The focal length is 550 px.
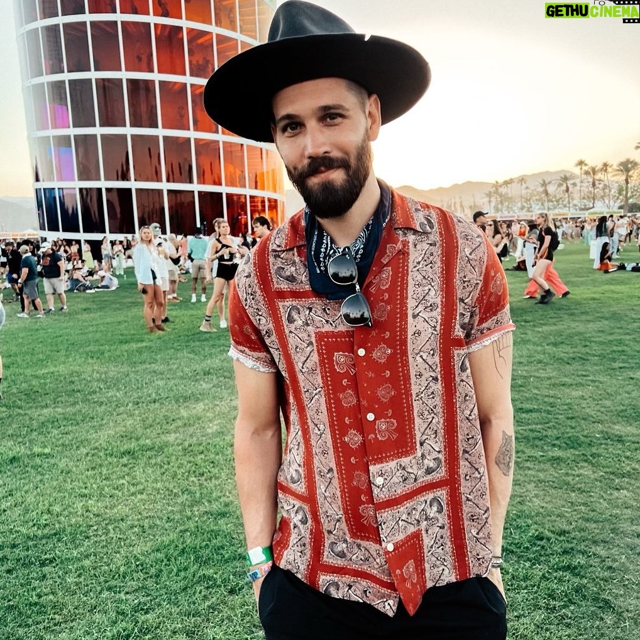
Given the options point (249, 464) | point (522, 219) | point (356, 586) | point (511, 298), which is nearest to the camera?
point (356, 586)

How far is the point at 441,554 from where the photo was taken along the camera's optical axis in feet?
4.71

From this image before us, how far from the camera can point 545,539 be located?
347cm

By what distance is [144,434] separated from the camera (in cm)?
557

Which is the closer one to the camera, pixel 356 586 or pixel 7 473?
pixel 356 586

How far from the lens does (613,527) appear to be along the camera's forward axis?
354 centimetres

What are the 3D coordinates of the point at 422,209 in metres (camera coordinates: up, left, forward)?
(0.31, -0.29, 1.57)

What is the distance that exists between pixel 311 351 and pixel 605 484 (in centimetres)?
354

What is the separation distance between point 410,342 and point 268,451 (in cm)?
60

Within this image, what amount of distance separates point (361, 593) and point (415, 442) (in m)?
0.41

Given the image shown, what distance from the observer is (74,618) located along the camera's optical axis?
3020 millimetres

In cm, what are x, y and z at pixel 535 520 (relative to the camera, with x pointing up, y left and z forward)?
(-134, -144, 368)

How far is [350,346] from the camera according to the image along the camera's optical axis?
4.80 feet

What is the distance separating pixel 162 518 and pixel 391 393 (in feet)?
10.2

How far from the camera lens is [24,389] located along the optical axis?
750 centimetres

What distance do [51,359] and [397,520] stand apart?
30.0ft

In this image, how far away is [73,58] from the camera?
1403 inches

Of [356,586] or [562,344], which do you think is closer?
[356,586]

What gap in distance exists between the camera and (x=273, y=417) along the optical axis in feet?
5.63

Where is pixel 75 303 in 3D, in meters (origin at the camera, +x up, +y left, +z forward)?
(0.51, 7.49, 16.87)

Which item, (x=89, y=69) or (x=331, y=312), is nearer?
(x=331, y=312)

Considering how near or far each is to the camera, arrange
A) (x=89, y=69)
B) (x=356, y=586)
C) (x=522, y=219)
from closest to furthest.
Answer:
(x=356, y=586) < (x=89, y=69) < (x=522, y=219)

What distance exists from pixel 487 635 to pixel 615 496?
3.01m
